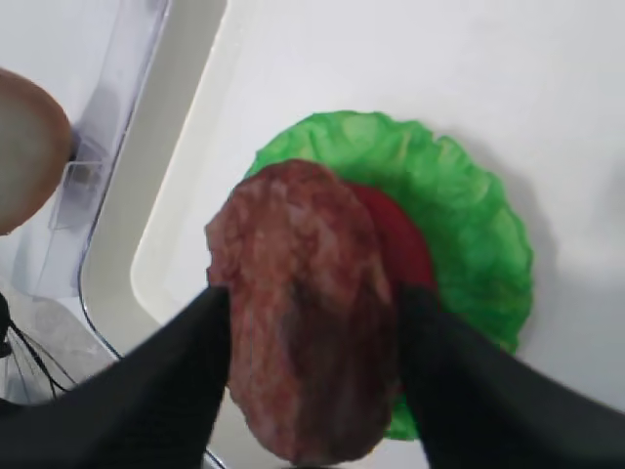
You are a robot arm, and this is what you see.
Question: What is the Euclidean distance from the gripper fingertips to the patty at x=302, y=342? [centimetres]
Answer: 1.3 centimetres

